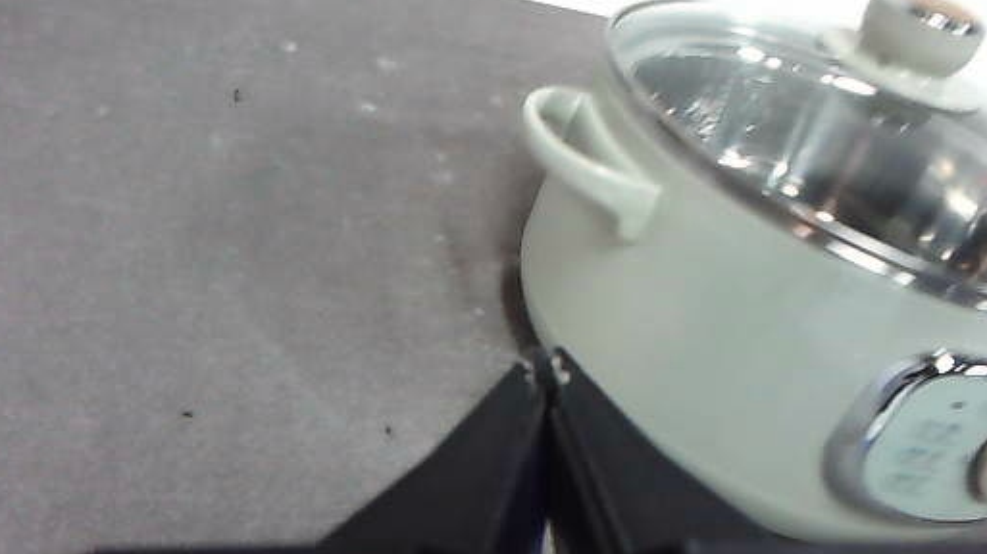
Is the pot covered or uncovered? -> The pot is covered with a clear lid.
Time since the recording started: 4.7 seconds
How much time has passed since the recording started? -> 4.7 seconds
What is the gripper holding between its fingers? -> Nothing
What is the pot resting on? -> The pot is resting on a grey surface.
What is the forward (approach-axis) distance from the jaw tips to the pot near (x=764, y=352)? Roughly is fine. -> 15 cm
